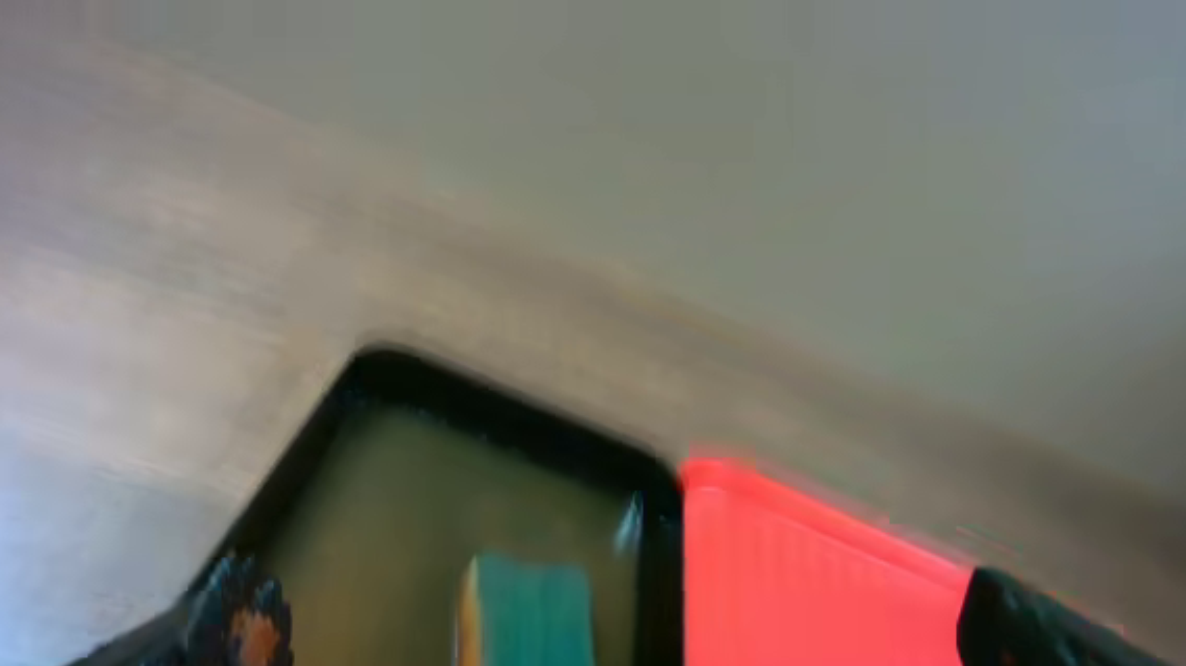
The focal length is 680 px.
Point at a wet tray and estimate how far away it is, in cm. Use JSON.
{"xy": [435, 470], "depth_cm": 35.0}
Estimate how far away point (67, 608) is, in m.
0.234
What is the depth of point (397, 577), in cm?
29.8
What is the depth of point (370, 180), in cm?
54.8
